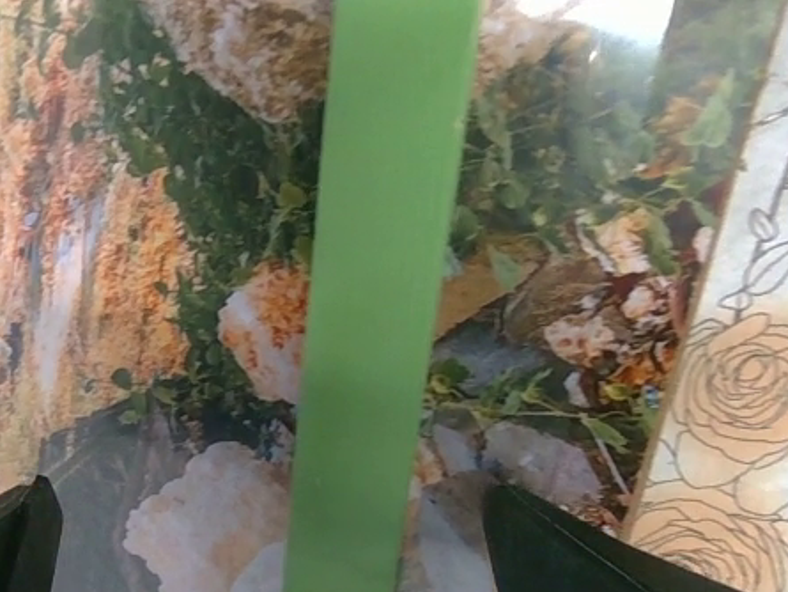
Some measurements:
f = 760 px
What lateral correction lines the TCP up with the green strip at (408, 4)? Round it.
2 cm to the right

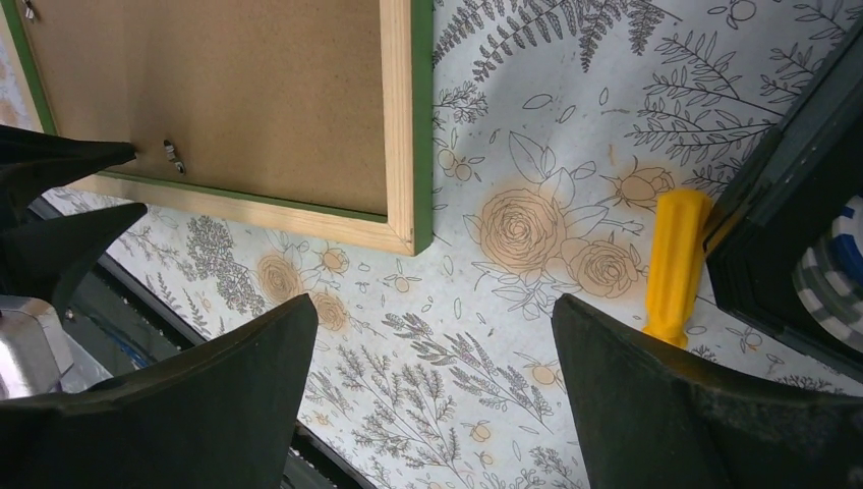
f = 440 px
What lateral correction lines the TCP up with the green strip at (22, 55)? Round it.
30 cm to the left

